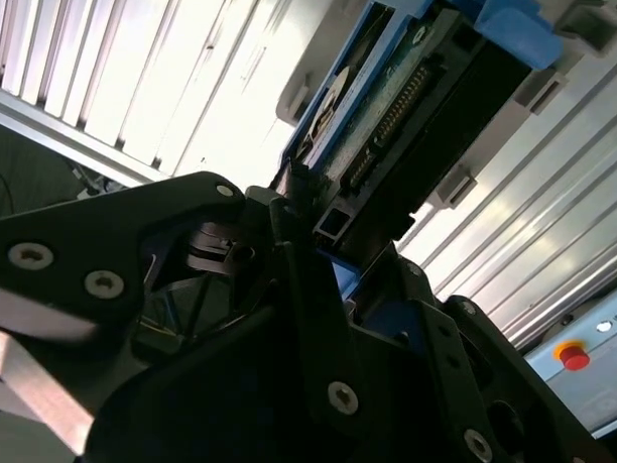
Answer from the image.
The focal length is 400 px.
Straight-line distance, the disk at column 386, row 119 to point column 1, row 107? Roughly is fine.
Answer: Looks like 43 centimeters.
I'd like to know which is nearer the camera: the disk at column 386, row 119 or point column 136, row 47.
Answer: The nearer one is the disk at column 386, row 119.
I need to know if point column 444, row 6 is closer than 6.8 centimeters to the camera. Write 1 for yes and 0 for no.
Answer: 0
What is the true 3D distance from point column 444, row 6 to point column 467, row 59? Roughly is fine.
Answer: About 2 centimeters, straight-line.
